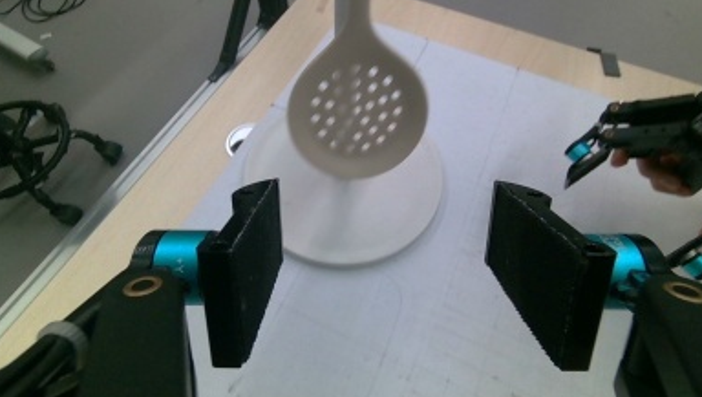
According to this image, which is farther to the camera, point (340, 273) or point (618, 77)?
point (618, 77)

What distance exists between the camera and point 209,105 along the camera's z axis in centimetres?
49.8

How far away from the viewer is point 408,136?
0.302m

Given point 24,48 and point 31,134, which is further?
point 24,48

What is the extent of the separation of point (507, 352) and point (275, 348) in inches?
7.91

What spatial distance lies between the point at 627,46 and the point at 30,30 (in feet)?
7.314

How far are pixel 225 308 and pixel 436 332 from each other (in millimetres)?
310

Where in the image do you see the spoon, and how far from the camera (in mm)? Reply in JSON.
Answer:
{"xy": [357, 108], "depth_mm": 295}

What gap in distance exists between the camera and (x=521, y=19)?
151.3 centimetres

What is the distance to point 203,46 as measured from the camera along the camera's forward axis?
4.671 feet

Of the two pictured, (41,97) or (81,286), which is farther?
(41,97)

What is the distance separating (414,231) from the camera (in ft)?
1.267

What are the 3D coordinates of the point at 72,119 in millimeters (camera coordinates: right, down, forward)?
(-893, -252, 1248)

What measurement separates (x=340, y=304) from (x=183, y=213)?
19.1cm

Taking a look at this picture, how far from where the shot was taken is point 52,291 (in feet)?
1.246

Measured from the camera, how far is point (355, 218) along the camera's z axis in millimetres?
391

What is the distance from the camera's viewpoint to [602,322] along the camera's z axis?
36.0 cm

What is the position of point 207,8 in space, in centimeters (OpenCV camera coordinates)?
(-56.3, -74.6, 152.9)
